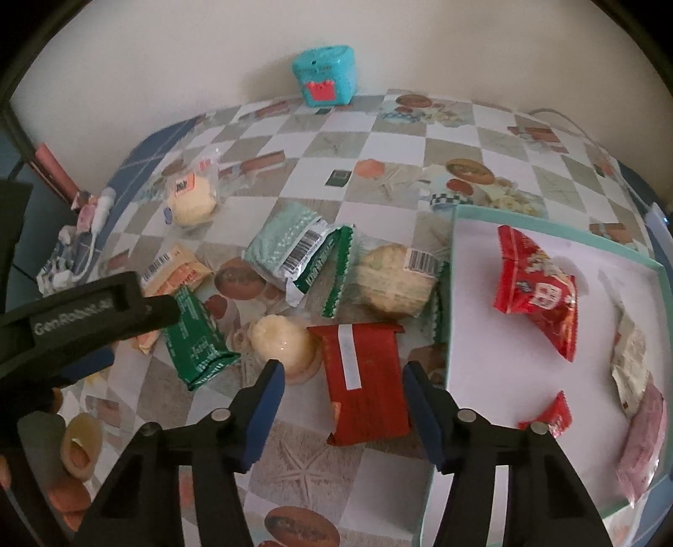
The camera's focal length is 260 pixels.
Input: What distance is the red packet near (364, 379) from the camera at? Measure in cm.
Output: 13.4 cm
Input: Depth estimate for the round biscuit pack near (396, 282), please. Measure in cm.
Output: 15.8 cm
Input: What depth does the camera see the point at (197, 129) at? Measure in cm.
Output: 37.5 cm
